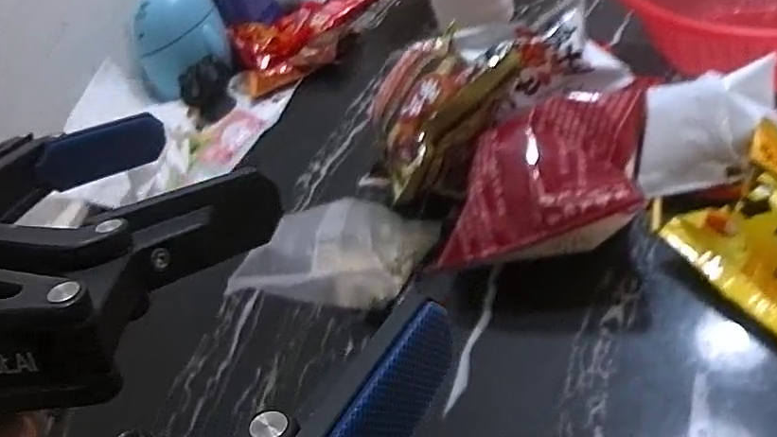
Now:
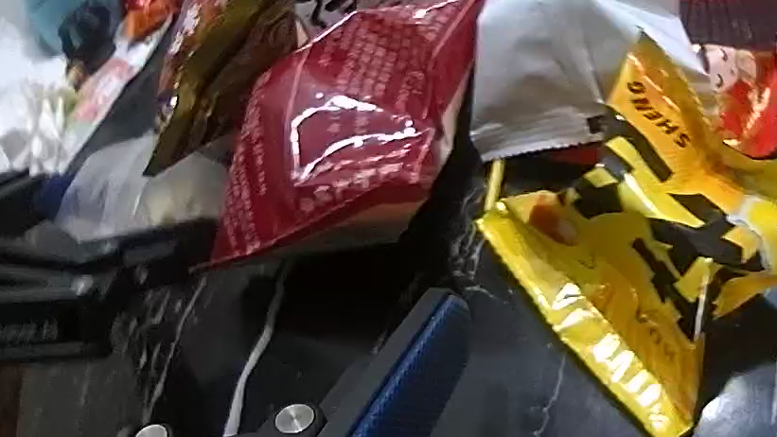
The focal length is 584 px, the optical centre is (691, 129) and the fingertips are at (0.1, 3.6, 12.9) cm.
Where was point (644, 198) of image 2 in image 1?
out of view
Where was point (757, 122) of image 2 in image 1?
out of view
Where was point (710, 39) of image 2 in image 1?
out of view
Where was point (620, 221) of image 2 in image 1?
[768, 218]
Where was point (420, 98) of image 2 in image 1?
[604, 154]
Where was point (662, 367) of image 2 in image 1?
out of view
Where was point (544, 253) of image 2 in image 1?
[712, 244]
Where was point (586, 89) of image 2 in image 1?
[726, 150]
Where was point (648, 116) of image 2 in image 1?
[774, 164]
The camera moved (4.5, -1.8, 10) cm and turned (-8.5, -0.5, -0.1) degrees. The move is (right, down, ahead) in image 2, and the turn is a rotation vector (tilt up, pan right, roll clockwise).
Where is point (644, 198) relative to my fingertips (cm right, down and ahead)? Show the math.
Same point in image 1: out of view, so can't triangulate
Estimated depth ≈ 11.4 cm
Right of the camera = (x - centre x) * depth / focal length = (644 - 691) * 11.4 / 584 = -0.9 cm
Down from the camera = (y - centre y) * depth / focal length = (198 - 129) * 11.4 / 584 = 1.3 cm
Offset = (right, down, depth) - fingertips = (-0.9, 1.3, 11.4) - (0.1, 3.6, 12.9) = (-1.0, -2.3, -1.5) cm
Is that point where the fingertips would close? no
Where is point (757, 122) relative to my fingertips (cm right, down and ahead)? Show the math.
Same point in image 1: out of view, so can't triangulate
Estimated depth ≈ 15.4 cm
Right of the camera = (x - centre x) * depth / focal length = (757 - 691) * 15.4 / 584 = 1.7 cm
Down from the camera = (y - centre y) * depth / focal length = (122 - 129) * 15.4 / 584 = -0.2 cm
Offset = (right, down, depth) - fingertips = (1.7, -0.2, 15.4) - (0.1, 3.6, 12.9) = (1.6, -3.8, 2.5) cm
Is that point where the fingertips would close? no
